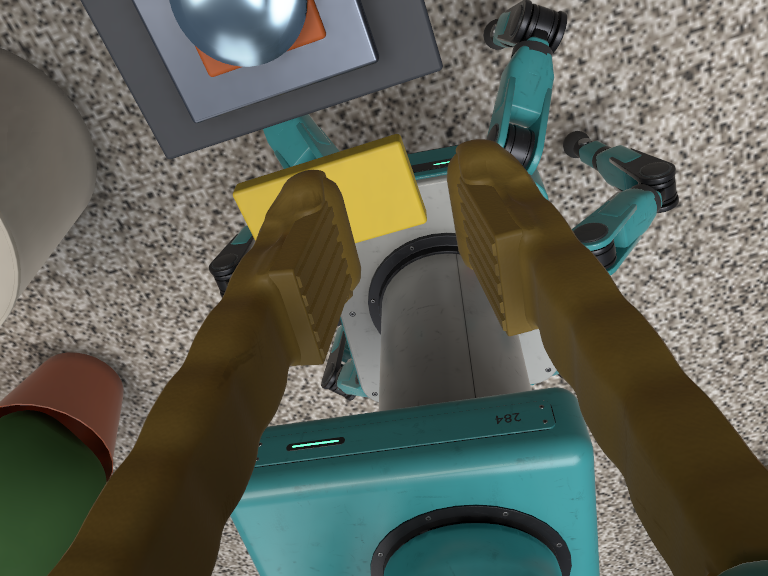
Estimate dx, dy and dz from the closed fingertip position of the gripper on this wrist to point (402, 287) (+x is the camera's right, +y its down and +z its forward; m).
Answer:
(0.018, 0.017, 0.685)

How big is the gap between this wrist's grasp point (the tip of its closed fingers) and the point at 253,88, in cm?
16.3

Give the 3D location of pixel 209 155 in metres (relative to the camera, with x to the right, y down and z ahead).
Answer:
(-0.319, -0.242, 1.281)

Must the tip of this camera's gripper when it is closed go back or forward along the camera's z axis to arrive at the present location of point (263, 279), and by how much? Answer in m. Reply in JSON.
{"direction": "back", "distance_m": 0.035}

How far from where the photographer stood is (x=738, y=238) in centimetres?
136.0

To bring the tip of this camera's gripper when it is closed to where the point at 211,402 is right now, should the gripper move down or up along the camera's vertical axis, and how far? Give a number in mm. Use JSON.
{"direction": "down", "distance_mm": 37}

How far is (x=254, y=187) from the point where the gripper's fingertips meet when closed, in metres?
0.173

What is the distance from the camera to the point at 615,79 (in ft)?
3.908

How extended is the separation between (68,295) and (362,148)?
131.0 cm

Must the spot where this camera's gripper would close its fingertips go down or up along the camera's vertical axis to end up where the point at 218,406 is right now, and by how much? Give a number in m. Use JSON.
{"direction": "down", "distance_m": 0.037}

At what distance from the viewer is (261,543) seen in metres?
0.569

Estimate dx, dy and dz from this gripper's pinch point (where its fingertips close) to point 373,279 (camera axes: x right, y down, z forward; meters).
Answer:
(-0.018, 0.007, 0.746)

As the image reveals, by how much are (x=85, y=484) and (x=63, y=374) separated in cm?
26.9

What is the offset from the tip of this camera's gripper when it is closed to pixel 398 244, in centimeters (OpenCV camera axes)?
(1.4, -3.8, 72.3)

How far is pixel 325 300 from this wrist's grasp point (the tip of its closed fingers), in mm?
33

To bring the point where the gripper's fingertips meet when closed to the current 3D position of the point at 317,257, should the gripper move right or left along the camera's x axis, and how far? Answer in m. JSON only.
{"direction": "left", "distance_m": 0.019}

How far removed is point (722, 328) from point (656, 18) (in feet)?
2.245

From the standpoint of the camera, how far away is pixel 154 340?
1525mm

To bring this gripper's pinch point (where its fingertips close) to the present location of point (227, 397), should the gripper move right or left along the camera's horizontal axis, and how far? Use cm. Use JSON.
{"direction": "left", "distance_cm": 3.1}

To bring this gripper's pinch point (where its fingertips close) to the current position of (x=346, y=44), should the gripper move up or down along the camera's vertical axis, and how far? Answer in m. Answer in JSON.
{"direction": "up", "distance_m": 0.086}
